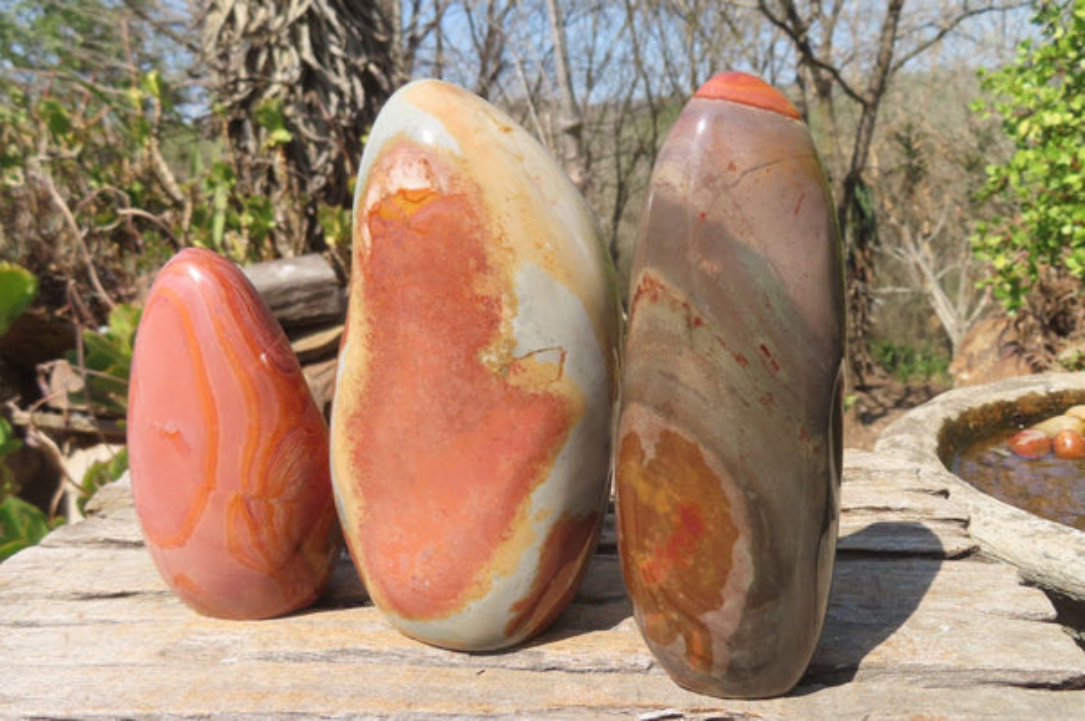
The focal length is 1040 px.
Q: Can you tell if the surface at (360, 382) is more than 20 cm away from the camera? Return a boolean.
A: true
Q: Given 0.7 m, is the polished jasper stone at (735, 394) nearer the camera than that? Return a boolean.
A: true
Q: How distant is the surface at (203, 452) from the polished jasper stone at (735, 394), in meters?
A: 0.189
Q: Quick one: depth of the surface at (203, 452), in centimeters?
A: 37.1
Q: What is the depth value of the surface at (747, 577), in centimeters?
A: 32.4
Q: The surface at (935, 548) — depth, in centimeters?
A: 45.2
